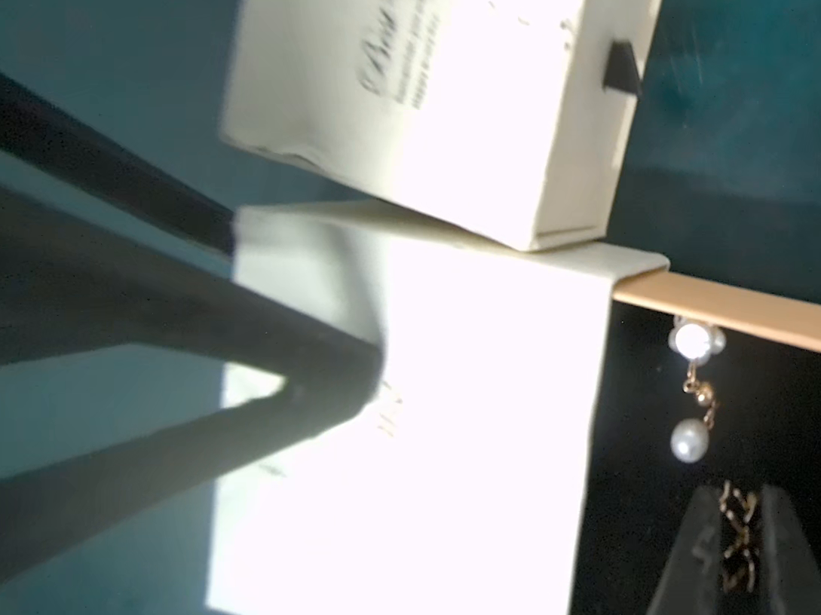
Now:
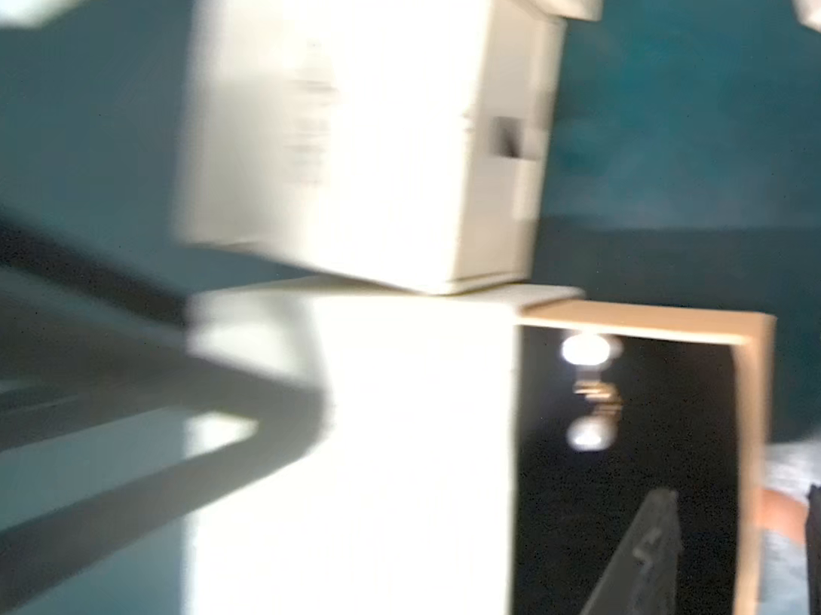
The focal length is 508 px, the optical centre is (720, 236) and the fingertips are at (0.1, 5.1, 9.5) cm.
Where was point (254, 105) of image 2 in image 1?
out of view
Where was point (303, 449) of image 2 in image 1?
[351, 413]
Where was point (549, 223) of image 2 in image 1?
[636, 175]
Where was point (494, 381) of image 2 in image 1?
[581, 365]
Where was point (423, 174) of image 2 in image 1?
[519, 96]
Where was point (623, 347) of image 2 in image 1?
[726, 342]
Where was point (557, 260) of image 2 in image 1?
[641, 220]
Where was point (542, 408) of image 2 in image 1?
[623, 402]
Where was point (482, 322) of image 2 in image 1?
[572, 293]
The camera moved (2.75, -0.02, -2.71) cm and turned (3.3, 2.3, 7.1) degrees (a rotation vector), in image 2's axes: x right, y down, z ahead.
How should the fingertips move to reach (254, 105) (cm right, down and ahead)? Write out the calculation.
In image 1: out of view, so can't triangulate
Estimated depth ≈ 13.8 cm
Right of the camera ≈ -12.7 cm
Down from the camera ≈ -3.3 cm
Offset = (right, down, depth) − fingertips = (-12.7, -3.3, 13.8) − (0.1, 5.1, 9.5) = (-12.8, -8.4, 4.3) cm
Between the fingers? no
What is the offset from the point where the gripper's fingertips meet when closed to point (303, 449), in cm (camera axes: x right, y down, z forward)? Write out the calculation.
In image 1: (351, 413)
Lens distortion: small, but non-square pixels can throw off triangulation
Estimated depth ≈ 13.1 cm
Right of the camera ≈ -10.8 cm
Down from the camera ≈ 5.2 cm
Offset = (right, down, depth) − fingertips = (-10.8, 5.2, 13.1) − (0.1, 5.1, 9.5) = (-10.9, 0.1, 3.6) cm
Between the fingers? no
